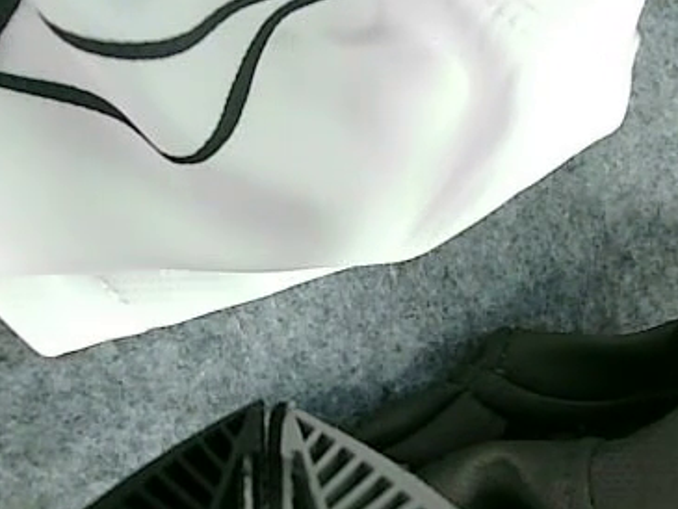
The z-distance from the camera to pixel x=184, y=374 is 16.1 cm.
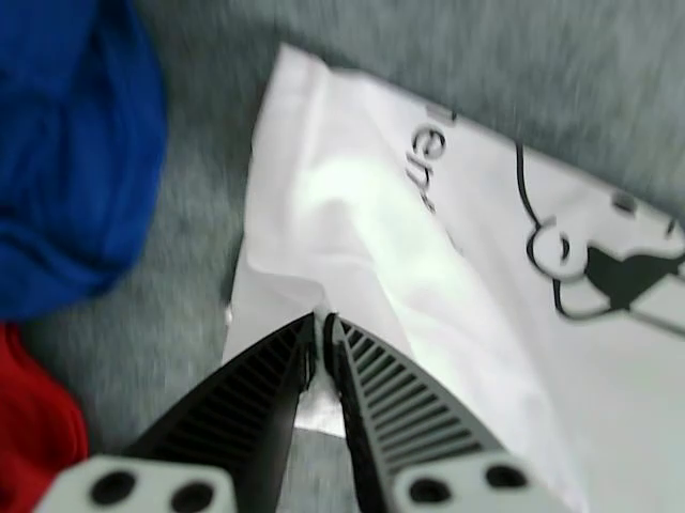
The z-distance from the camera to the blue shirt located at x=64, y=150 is 18.7 cm.
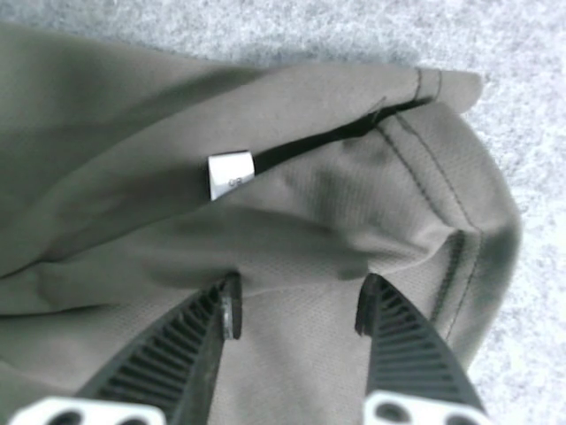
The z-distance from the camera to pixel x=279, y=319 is 13.8 cm.
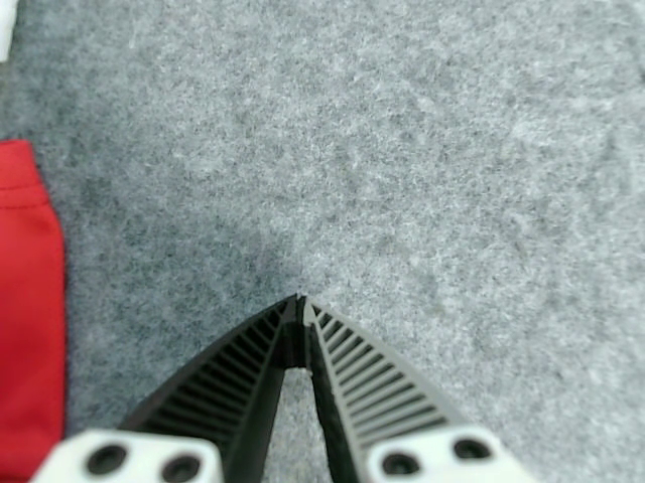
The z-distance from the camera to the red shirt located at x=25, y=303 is 12.9 cm.
